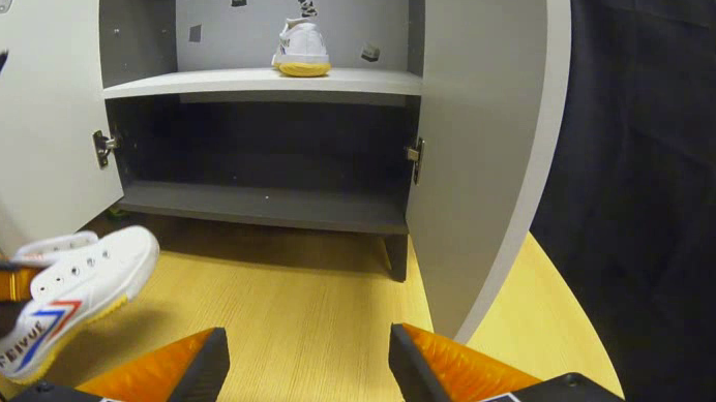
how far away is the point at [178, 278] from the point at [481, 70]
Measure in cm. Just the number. 51.7
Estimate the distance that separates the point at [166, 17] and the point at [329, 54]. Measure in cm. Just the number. 35.9
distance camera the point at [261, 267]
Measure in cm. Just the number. 52.0
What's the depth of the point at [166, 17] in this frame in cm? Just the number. 48.6
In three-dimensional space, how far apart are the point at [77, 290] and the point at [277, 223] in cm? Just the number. 29.7
